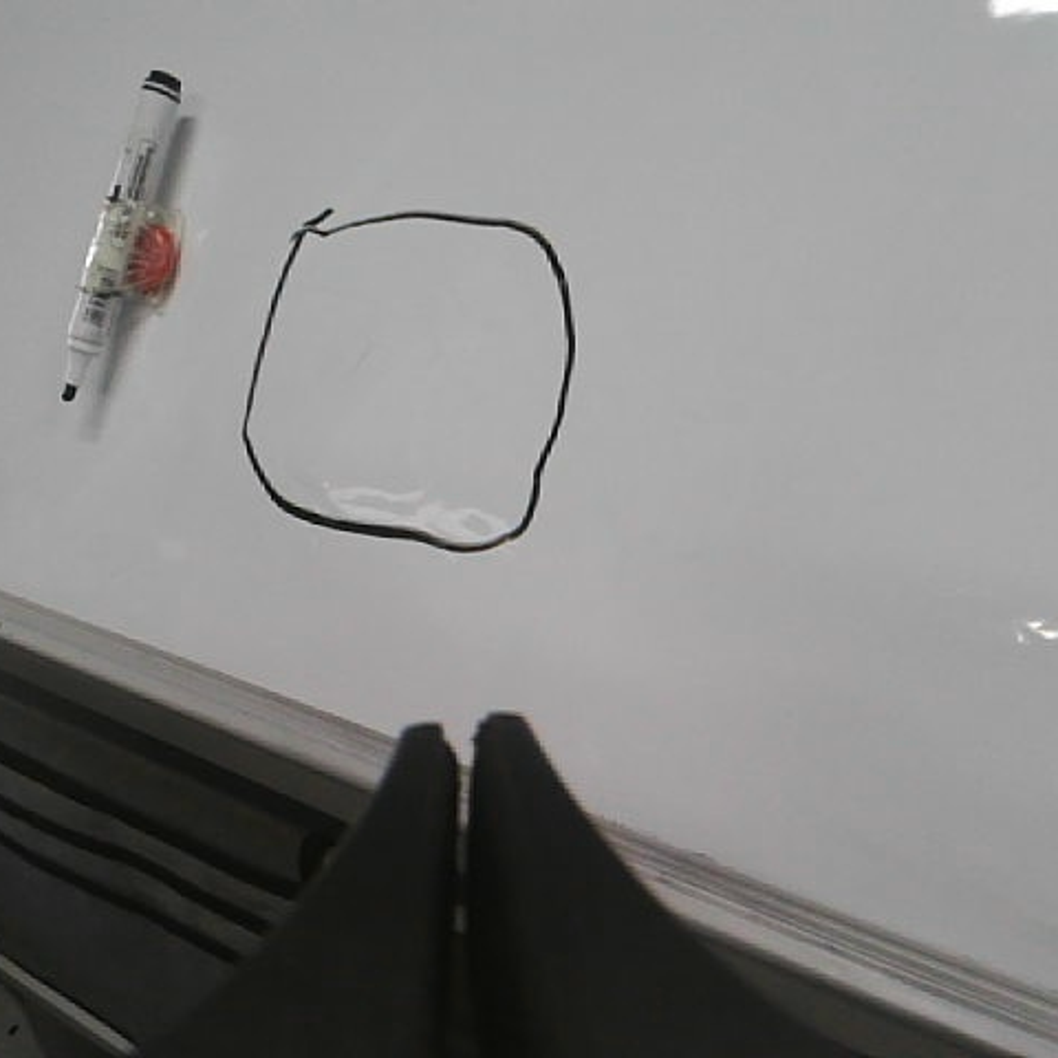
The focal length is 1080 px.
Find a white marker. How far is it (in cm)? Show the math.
Location: (142, 159)
Endpoints: (71, 397), (165, 74)
Span in the image = sqrt((165 - 71)**2 + (397 - 74)**2) = 336 px
Actual span ~ 13.8 cm
Depth = focal length * actual span / span in the image = 1080 * 13.8 / 336 = 44.4 cm
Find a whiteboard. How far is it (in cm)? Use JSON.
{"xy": [823, 618], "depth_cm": 30.4}
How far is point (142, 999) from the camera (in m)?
0.69
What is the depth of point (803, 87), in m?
0.32
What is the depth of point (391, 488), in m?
0.38
